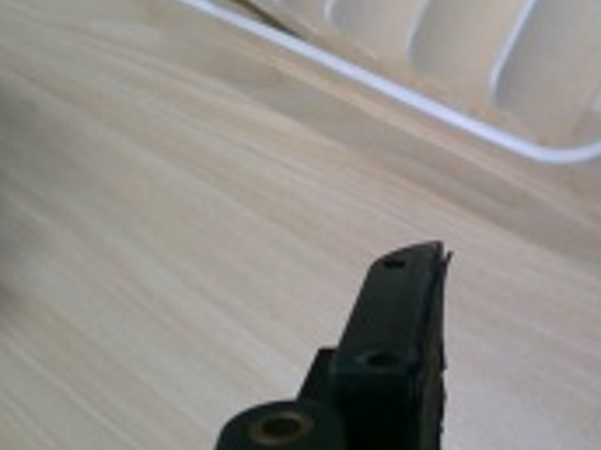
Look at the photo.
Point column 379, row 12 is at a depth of 20.5 cm.
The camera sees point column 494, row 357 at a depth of 22.6 cm.
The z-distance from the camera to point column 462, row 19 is 18.6 cm.
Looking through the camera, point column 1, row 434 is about 36.8 cm away.
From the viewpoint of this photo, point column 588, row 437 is 20.3 cm away.
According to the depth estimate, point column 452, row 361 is 23.5 cm from the camera.
